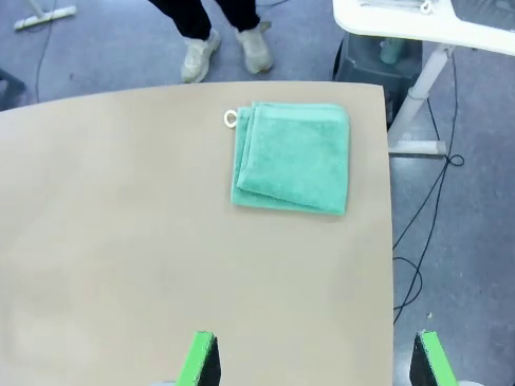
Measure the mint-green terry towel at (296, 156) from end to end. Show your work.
True span: about 18.3 cm
Edge pixels: (235, 152), (348, 160)
Span in the image = sqrt((348 - 235)^2 + (160 - 152)^2) = 113 px
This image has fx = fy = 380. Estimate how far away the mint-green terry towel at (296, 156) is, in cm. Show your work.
Distance = focal length * true span / span in the image = 380 * 18.3 / 113 = 61.5 cm
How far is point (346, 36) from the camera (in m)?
1.205
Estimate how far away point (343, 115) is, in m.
0.597
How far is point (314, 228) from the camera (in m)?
0.596
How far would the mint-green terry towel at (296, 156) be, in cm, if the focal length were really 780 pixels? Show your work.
Distance = focal length * true span / span in the image = 780 * 18.3 / 113 = 126.3 cm
